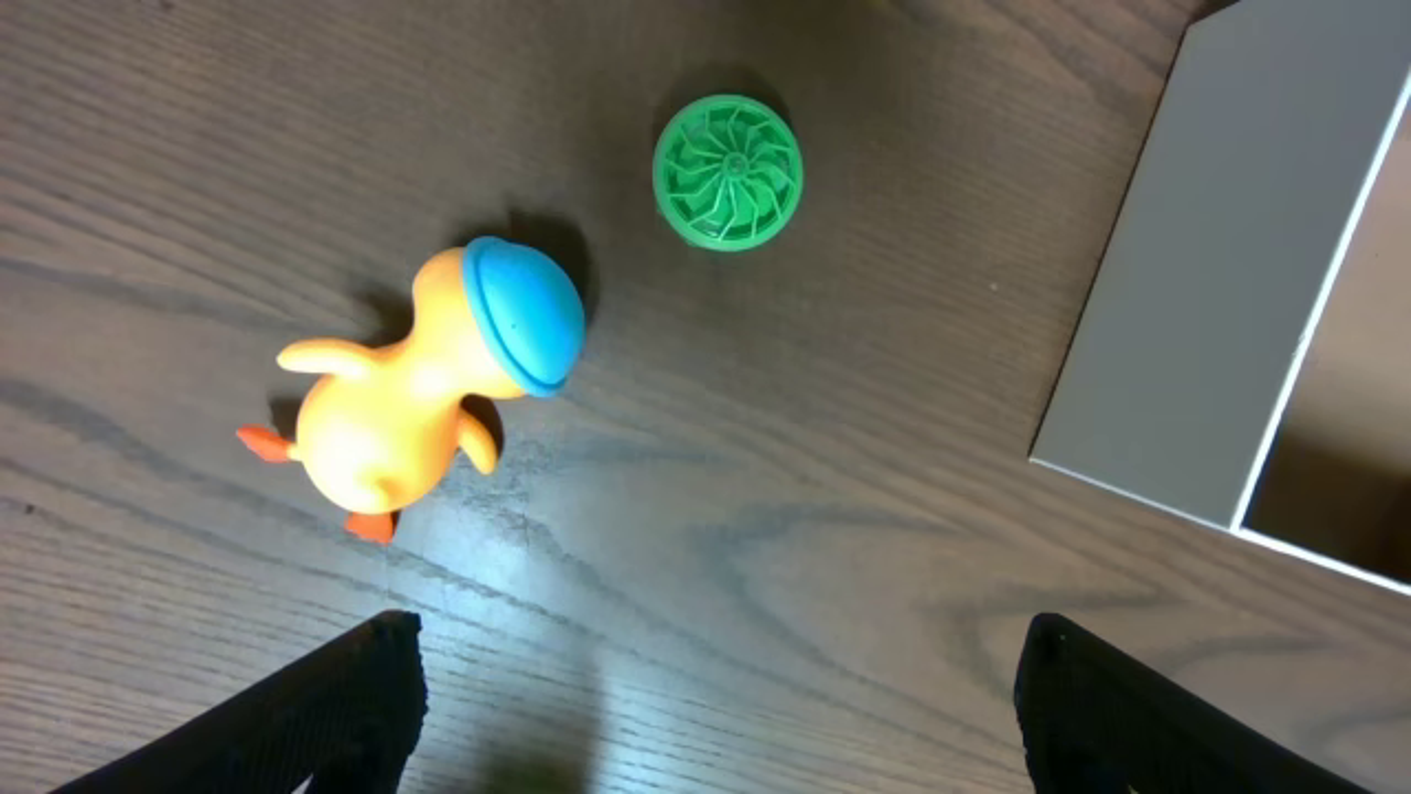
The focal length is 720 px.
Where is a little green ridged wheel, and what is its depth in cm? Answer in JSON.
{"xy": [728, 168], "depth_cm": 23.8}
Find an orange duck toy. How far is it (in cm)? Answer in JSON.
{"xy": [492, 345], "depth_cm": 21.3}
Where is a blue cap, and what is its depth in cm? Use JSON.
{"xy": [521, 294], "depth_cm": 21.6}
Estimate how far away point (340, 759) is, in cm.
8.1
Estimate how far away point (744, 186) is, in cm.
24.0
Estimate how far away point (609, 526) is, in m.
0.276
